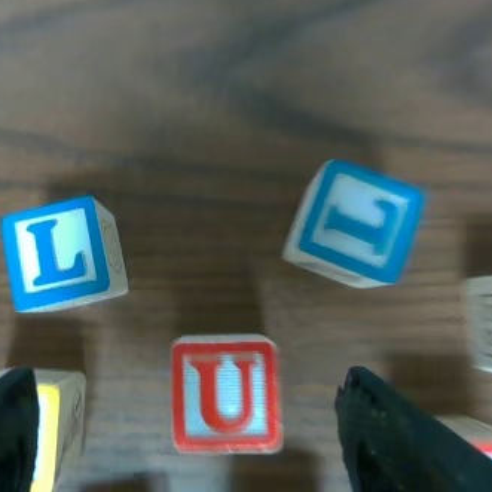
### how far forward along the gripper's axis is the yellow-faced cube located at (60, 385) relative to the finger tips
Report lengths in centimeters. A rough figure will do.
About 4 centimeters.

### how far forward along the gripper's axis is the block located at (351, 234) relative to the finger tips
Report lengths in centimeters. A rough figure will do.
About 5 centimeters.

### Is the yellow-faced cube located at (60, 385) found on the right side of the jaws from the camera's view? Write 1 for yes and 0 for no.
0

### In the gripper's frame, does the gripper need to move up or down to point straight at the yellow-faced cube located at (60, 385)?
Down.

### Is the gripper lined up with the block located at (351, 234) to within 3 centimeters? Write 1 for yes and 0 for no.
0

